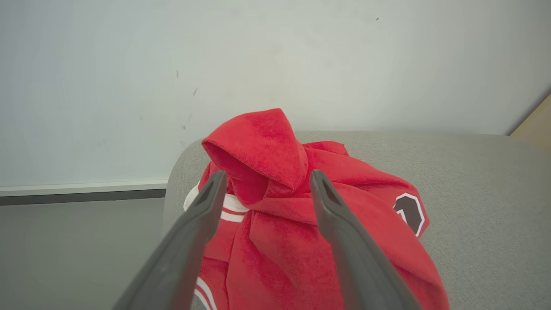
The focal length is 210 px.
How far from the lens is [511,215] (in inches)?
11.04

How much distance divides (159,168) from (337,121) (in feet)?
1.654

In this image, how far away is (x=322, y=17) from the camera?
15.53 inches

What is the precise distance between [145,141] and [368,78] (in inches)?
21.97

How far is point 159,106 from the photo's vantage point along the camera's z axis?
458 mm

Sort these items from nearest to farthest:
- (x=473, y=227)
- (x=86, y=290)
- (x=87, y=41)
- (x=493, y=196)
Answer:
(x=473, y=227), (x=493, y=196), (x=87, y=41), (x=86, y=290)

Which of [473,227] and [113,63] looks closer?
[473,227]

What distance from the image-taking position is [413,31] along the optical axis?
433mm

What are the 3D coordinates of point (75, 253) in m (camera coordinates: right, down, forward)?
(-0.478, 0.198, 0.477)

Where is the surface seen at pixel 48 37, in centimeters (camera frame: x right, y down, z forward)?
(-39.7, -23.1, 33.8)

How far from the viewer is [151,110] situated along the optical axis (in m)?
0.462

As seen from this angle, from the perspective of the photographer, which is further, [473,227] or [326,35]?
[326,35]

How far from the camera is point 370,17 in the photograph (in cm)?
40.5

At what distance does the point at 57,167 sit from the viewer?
0.515 meters

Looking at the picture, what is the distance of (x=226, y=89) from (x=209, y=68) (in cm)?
5.2

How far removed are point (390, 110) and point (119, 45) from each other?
627 mm

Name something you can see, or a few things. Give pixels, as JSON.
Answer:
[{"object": "clothing", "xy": [301, 224]}]

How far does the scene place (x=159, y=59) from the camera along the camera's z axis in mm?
397
